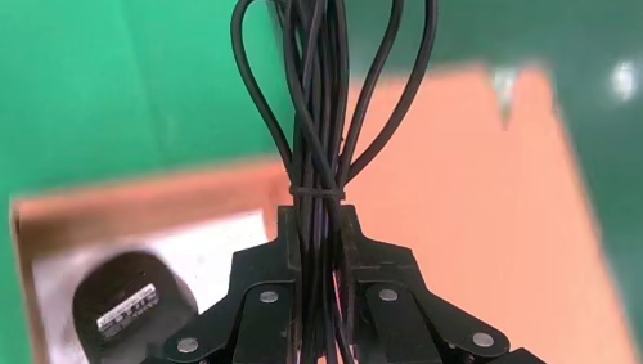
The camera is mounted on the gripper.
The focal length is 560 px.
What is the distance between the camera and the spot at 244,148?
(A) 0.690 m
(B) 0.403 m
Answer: B
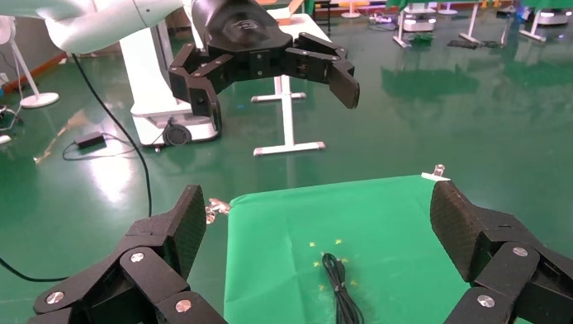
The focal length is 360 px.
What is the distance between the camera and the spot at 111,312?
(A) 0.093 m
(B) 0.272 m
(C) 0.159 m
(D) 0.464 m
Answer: A
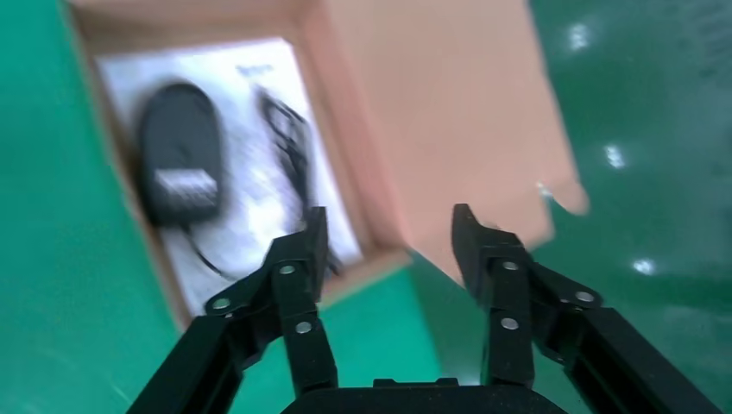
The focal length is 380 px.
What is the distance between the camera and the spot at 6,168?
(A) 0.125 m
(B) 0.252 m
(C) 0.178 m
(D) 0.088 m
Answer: B
